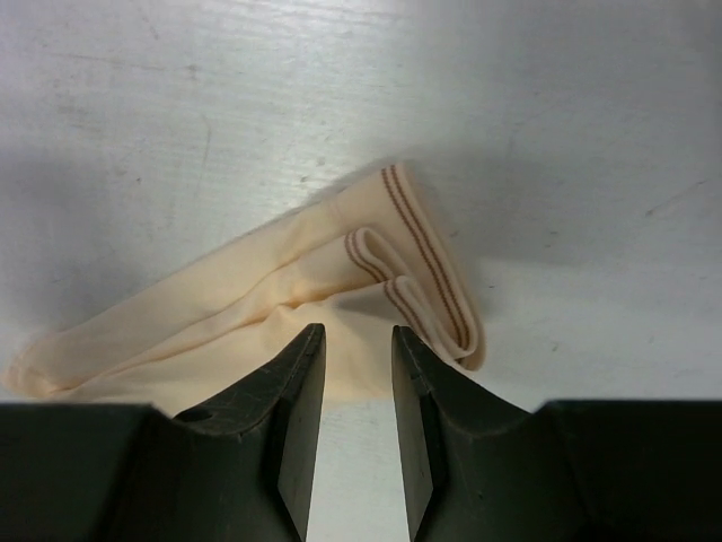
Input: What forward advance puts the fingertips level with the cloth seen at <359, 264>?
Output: About 0.029 metres.
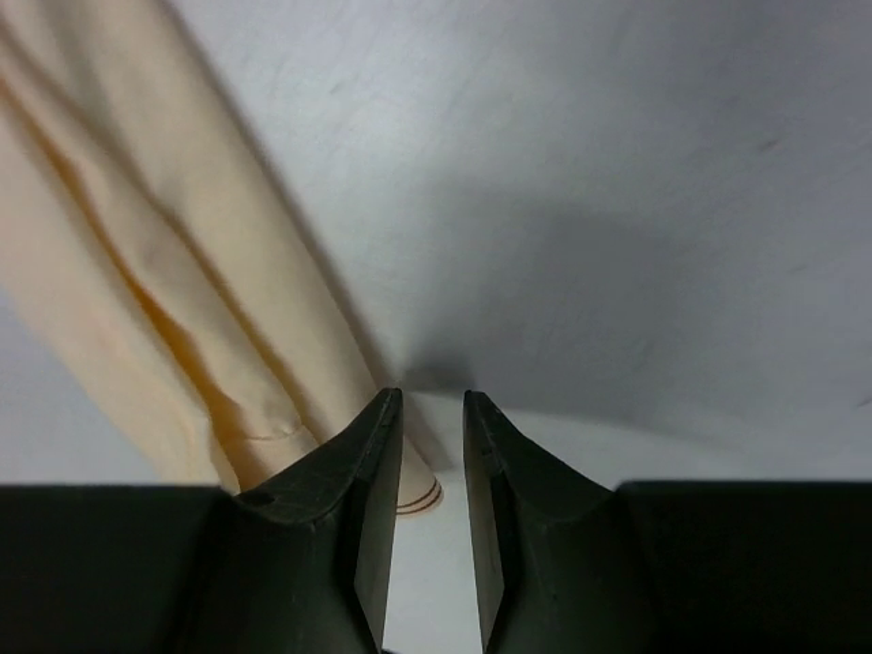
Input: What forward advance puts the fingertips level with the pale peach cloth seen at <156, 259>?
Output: About 0.018 metres.
